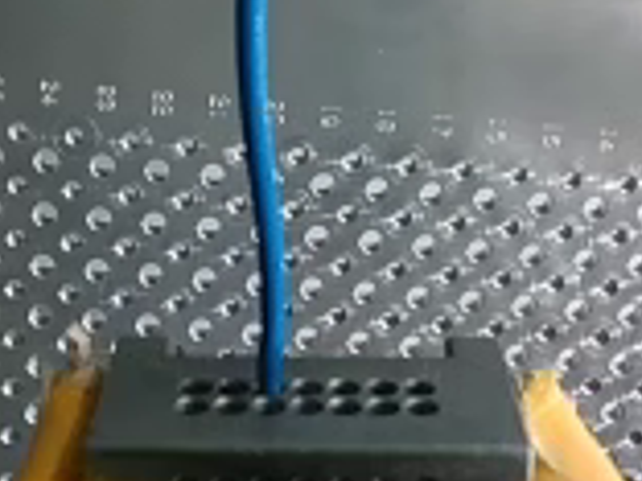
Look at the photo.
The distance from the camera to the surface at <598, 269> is 0.461 m.
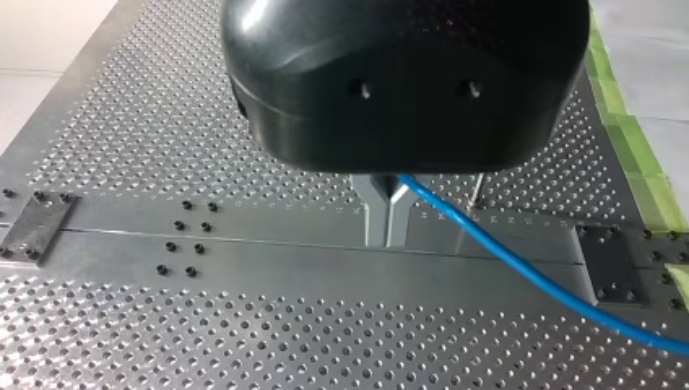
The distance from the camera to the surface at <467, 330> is 0.481 m.
